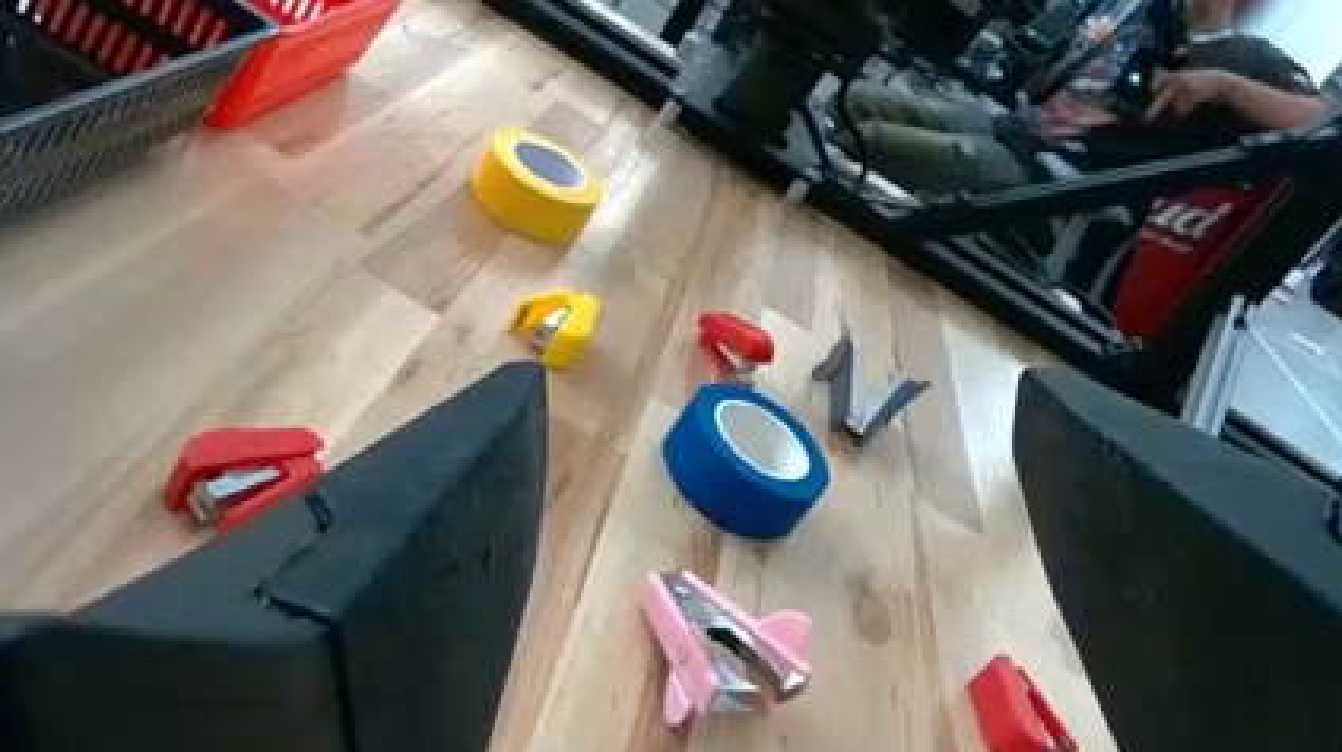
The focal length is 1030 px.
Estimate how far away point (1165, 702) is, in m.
0.078
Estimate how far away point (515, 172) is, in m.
0.485
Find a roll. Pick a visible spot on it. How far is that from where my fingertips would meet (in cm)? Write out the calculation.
Where the fingertips would meet: pixel (787, 432), depth ~ 11.0 cm
Roll: pixel (743, 461), depth ~ 38.9 cm
Ahead = object depth - fingertip depth = 38.9 - 11.0 = 27.9 cm
Right of the fingertips ~ 0.9 cm
Down from the fingertips ~ 6.0 cm
Straight-line distance = sqrt(ahead**2 + right**2 + down**2) = sqrt(27.9**2 + 0.9**2 + 6.0**2) = 28.6 cm
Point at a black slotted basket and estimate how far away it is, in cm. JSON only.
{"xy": [61, 46], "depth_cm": 39.0}
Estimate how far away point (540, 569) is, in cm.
32.0
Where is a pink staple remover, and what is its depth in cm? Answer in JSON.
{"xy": [731, 652], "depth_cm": 31.8}
